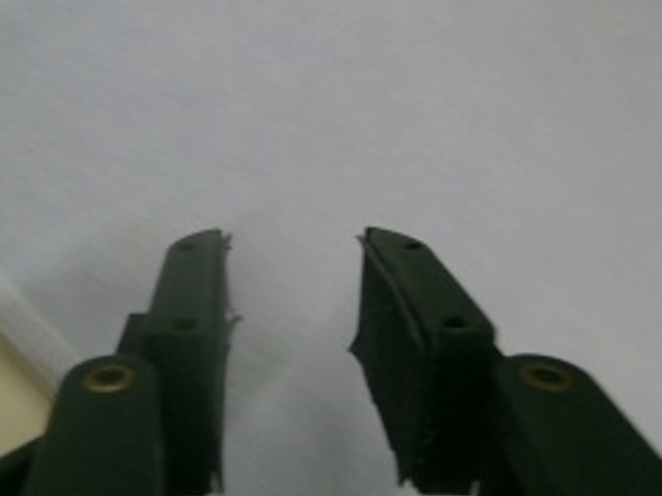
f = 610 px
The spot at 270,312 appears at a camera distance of 0.151 metres.
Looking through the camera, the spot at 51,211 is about 0.133 metres away.
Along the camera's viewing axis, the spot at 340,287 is 0.165 metres out.
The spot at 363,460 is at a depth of 0.145 metres.
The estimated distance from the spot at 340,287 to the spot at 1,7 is 0.118 metres.
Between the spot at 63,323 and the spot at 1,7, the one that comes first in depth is the spot at 63,323.
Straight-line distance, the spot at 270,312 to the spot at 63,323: 0.051 metres.
